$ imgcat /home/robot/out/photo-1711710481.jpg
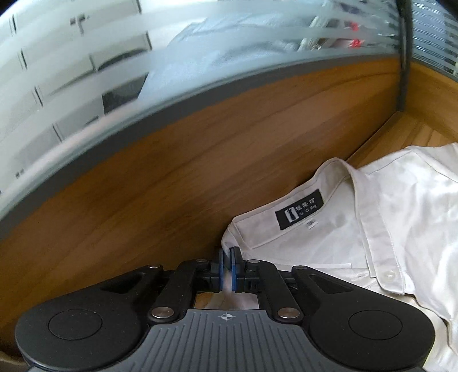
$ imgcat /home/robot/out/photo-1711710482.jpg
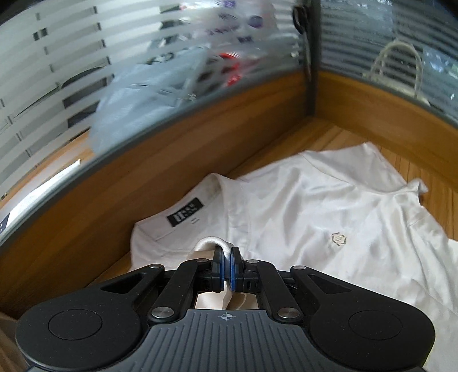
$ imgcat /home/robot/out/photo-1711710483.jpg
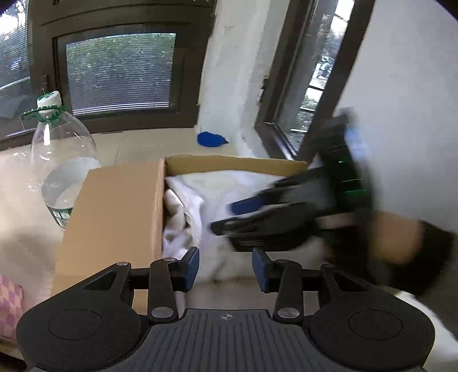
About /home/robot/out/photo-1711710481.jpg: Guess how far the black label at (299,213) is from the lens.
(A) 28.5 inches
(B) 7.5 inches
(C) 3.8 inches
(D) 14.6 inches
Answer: B
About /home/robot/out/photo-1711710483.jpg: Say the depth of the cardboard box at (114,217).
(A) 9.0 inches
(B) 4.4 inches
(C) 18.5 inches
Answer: A
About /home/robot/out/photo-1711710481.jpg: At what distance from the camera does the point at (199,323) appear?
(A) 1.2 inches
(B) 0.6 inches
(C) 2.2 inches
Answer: C
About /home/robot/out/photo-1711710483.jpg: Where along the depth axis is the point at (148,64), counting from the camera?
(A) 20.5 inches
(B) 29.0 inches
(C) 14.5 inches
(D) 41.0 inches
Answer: B
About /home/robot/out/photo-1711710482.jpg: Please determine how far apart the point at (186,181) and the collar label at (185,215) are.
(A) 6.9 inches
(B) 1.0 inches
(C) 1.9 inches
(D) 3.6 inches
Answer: C
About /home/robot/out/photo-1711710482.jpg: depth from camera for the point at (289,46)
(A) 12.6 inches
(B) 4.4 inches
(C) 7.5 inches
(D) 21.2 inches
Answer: A
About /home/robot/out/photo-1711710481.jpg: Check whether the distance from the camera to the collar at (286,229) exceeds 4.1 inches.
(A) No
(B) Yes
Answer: B
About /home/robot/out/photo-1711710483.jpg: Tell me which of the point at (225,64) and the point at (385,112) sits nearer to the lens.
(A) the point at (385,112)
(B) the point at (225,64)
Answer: A
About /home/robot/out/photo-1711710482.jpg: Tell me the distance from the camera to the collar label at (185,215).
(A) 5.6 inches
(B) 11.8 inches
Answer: B
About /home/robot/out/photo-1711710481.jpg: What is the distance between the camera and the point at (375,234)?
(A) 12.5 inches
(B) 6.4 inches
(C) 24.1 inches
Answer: B
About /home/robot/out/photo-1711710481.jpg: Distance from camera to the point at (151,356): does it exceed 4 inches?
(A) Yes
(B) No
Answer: B
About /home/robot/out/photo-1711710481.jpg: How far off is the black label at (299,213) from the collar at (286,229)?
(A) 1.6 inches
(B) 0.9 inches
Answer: B
